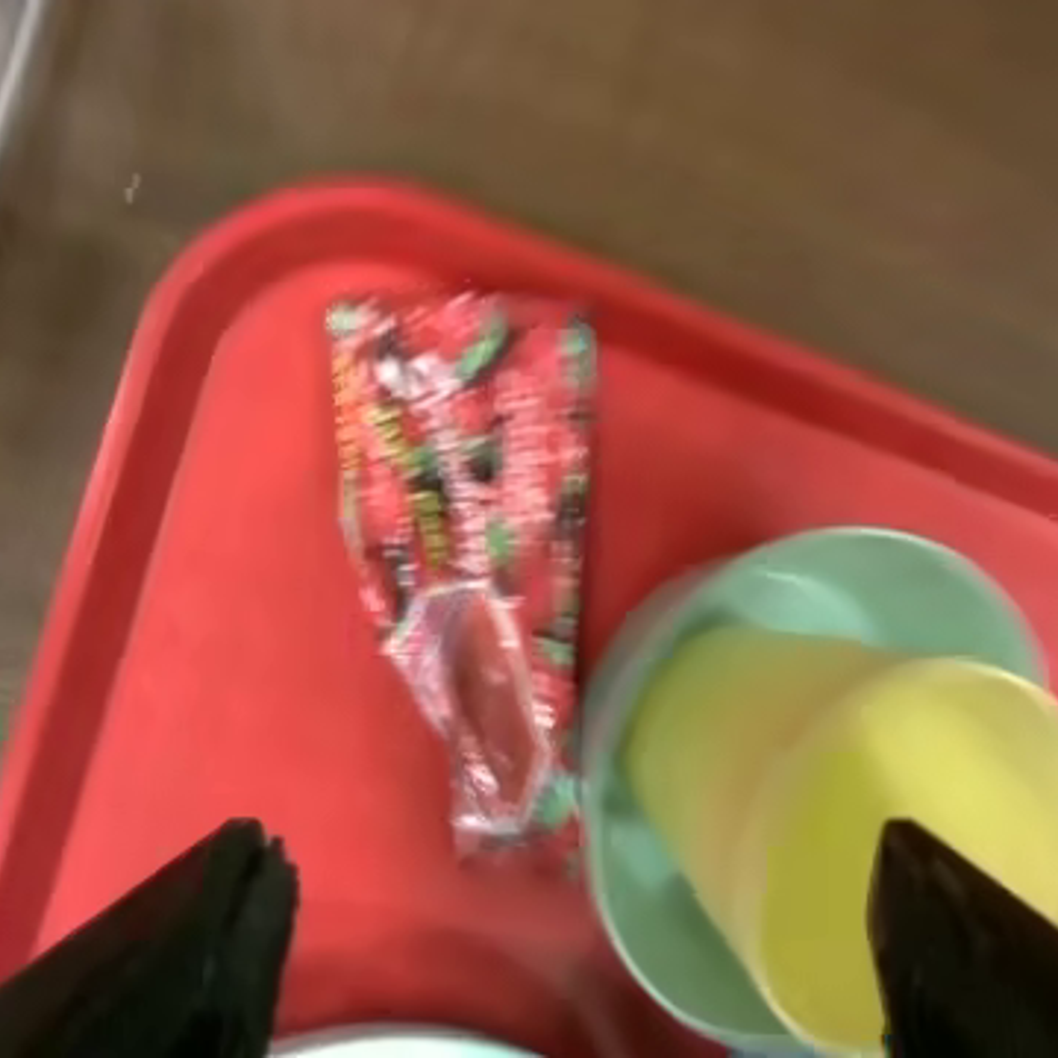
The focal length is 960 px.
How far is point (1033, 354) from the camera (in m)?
0.284
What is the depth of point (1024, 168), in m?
0.277
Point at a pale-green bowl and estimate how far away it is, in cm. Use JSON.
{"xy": [653, 856], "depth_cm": 21.3}
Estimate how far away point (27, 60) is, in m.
0.189
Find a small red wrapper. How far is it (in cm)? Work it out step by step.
Position in the image: (465, 559)
Opposite edges: (458, 295), (493, 844)
Size in the image = sqrt((493 - 458)**2 + (844 - 295)**2) = 550 px
Physical size ~ 13.1 cm
Distance from the camera = focal length * physical size / size in the image = 960 * 13.1 / 550 = 22.9 cm
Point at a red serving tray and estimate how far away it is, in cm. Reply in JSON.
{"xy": [113, 592], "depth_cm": 19.9}
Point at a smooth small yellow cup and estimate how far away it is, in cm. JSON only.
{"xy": [977, 759], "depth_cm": 18.1}
